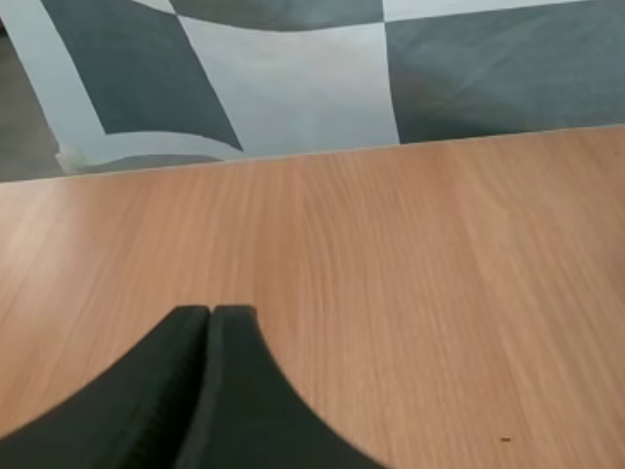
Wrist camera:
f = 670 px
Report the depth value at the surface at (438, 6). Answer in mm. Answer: 419 mm
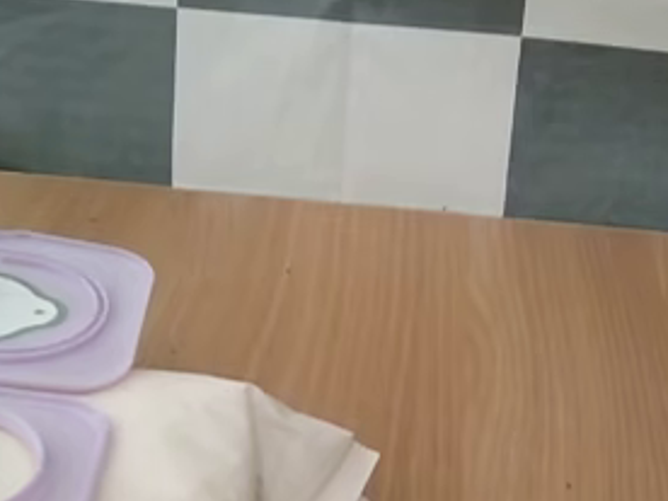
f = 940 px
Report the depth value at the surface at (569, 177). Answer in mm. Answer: 432 mm
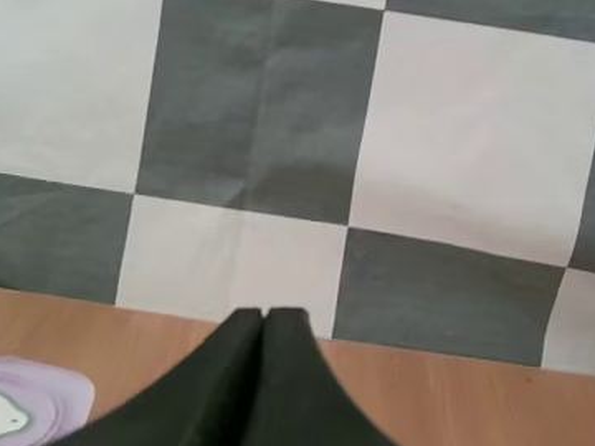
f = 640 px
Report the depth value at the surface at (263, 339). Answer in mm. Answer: 109 mm
